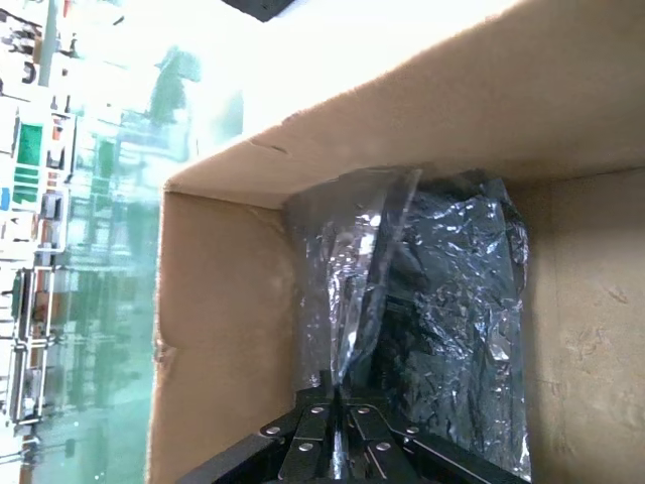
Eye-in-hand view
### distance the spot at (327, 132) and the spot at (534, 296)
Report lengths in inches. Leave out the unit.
6.2

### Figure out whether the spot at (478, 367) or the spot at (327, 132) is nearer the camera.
spot at (327, 132)

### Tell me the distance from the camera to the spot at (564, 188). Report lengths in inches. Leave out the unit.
8.7

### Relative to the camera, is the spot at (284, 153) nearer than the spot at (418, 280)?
yep

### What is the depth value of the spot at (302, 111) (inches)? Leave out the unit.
5.9

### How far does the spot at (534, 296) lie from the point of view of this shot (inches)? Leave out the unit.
9.0

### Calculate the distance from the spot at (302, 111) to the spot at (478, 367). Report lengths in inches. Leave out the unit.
6.8

